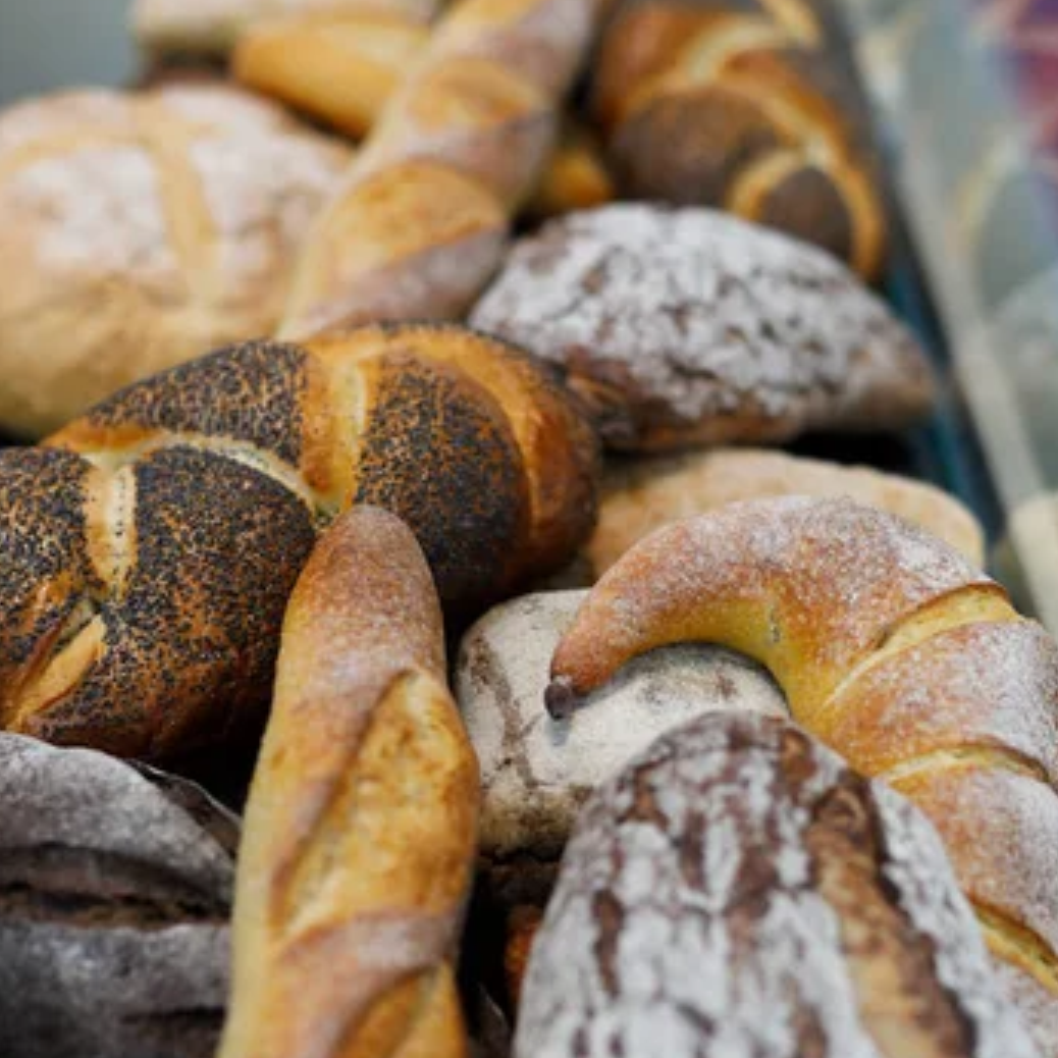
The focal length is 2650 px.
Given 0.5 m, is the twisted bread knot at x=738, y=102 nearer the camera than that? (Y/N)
N

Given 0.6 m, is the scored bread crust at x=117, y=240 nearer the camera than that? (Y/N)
N

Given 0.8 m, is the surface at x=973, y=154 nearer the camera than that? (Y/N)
N

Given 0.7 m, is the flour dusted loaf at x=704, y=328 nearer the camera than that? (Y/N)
N

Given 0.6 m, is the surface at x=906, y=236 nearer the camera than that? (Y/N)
N

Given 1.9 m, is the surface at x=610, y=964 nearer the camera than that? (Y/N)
Y

